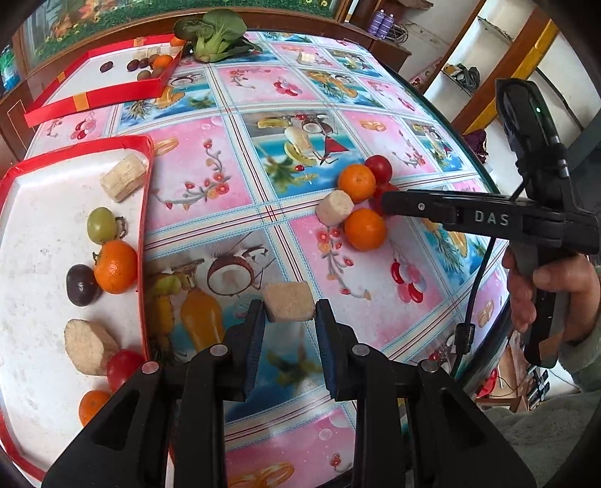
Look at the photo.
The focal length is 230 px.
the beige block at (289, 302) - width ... 25 millimetres
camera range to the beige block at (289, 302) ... 110 millimetres
